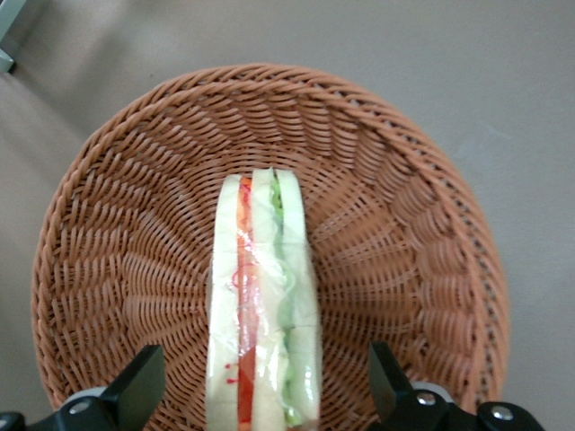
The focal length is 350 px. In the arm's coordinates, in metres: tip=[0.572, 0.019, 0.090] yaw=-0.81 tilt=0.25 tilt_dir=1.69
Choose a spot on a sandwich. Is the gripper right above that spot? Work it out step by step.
Sandwich: pixel (263, 305)
Where the gripper would land: (264, 332)
Offset right in the image ≈ 0.002 m
Offset up in the image ≈ 0.016 m
Image right, in the arm's axes = (cos(yaw), sin(yaw)) = (cos(-0.81), sin(-0.81)) = (0.689, -0.724)
Image up, in the arm's axes = (-sin(yaw), cos(yaw)) = (0.724, 0.689)
Move = offset right · image right + offset up · image up = 0.002 · (0.689, -0.724) + 0.016 · (0.724, 0.689) = (0.013, 0.010) m
New position = tip + move = (0.572, 0.019) + (0.013, 0.010) = (0.585, 0.029) m
Distance to move = √(0.013² + 0.010²) = 0.016 m
Lined up (within 0.02 m)? 0.016 < 0.02, so yes
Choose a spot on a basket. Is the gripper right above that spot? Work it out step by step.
Basket: pixel (118, 250)
Where the gripper would land: (264, 332)
Offset right in the image ≈ -0.139 m
Offset up in the image ≈ 0.028 m
Image right, in the arm's axes = (cos(yaw), sin(yaw)) = (cos(-0.81), sin(-0.81)) = (0.689, -0.724)
Image up, in the arm's axes = (-sin(yaw), cos(yaw)) = (0.724, 0.689)
Move = offset right · image right + offset up · image up = -0.139 · (0.689, -0.724) + 0.028 · (0.724, 0.689) = (-0.075, 0.120) m
New position = tip + move = (0.572, 0.019) + (-0.075, 0.120) = (0.497, 0.139) m
Distance to move = √((-0.075)² + 0.120²) = 0.142 m
Lined up (within 0.02 m)? 0.142 ≥ 0.02, so no
